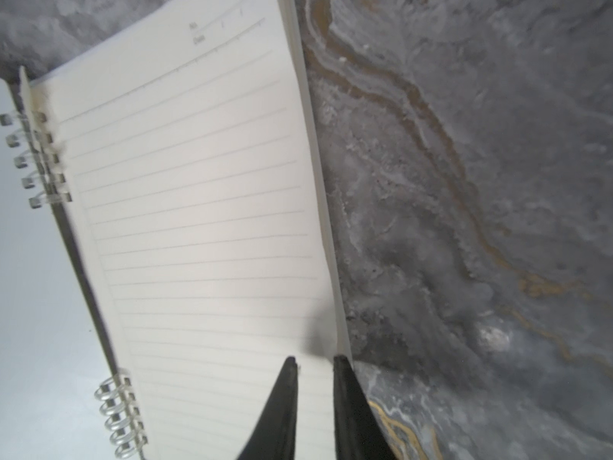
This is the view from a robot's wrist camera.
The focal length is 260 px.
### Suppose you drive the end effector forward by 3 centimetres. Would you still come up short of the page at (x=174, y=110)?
yes

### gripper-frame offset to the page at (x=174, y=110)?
The gripper should go 0.058 metres to the left, 0.080 metres up and 0.047 metres forward.

